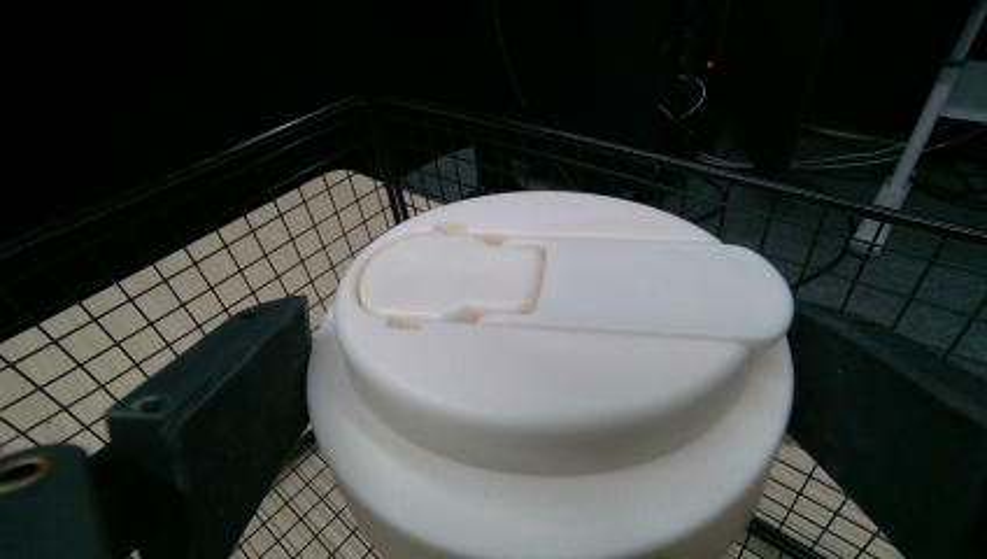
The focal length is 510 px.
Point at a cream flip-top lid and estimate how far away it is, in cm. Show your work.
Location: (559, 315)
Edges: (341, 333), (783, 333)
Size in pixels = 783 - 341 = 442 px
Physical size ≈ 5.9 cm
Depth = focal length · physical size / size in pixels = 510 · 5.9 / 442 = 6.8 cm
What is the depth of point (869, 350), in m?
0.072
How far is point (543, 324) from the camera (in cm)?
6.8
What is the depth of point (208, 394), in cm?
6.2
